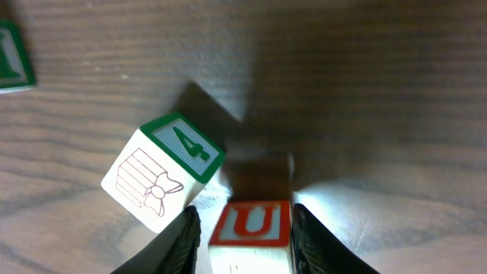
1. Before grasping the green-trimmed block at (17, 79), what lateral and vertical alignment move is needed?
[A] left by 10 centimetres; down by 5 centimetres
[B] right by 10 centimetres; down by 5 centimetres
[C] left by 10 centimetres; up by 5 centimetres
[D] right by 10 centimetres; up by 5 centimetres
C
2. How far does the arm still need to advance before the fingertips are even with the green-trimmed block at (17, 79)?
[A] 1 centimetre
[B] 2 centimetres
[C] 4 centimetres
C
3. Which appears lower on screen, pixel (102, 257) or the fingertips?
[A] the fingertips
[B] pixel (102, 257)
B
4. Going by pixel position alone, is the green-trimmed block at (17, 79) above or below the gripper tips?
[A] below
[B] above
B
